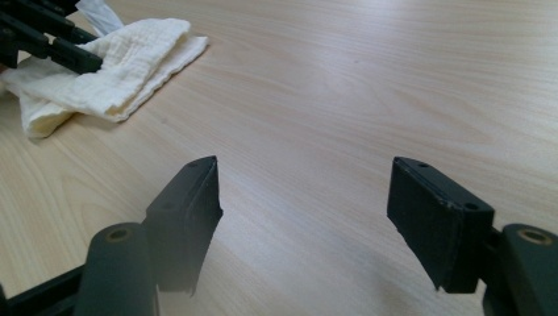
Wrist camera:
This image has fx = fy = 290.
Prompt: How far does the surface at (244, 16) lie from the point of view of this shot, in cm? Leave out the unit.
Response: 32.8

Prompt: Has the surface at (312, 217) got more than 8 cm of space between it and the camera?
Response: Yes

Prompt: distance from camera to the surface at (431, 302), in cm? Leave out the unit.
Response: 11.5

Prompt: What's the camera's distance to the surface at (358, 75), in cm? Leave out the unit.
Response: 21.7

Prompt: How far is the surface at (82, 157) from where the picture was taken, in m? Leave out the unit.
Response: 0.220

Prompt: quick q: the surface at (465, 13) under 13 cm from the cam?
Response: No

